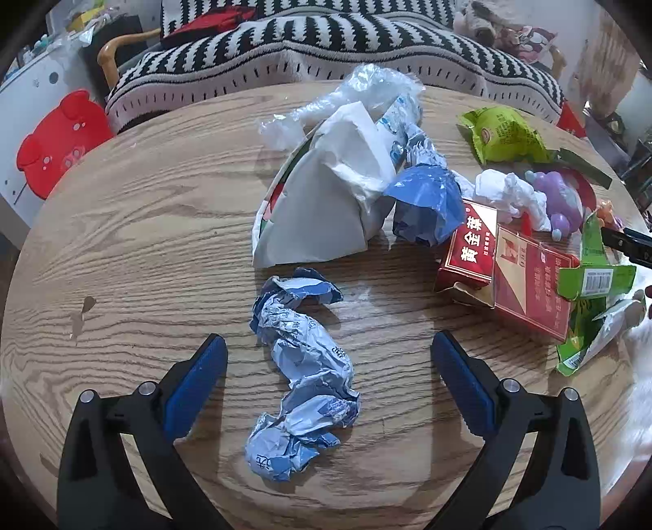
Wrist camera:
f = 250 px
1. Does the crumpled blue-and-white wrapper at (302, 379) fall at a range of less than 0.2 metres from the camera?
yes
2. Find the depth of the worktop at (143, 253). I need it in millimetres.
The worktop at (143, 253) sits 143 millimetres from the camera.
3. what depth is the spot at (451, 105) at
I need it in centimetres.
The spot at (451, 105) lies at roughly 23.8 centimetres from the camera.
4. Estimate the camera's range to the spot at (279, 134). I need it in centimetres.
The estimated depth of the spot at (279, 134) from the camera is 16.0 centimetres.
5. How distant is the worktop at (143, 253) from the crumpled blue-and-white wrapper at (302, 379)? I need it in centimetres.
distance from the crumpled blue-and-white wrapper at (302, 379) to the worktop at (143, 253) is roughly 14.2 centimetres
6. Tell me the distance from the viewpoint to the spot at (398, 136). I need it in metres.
The camera sees the spot at (398, 136) at a depth of 0.168 metres.
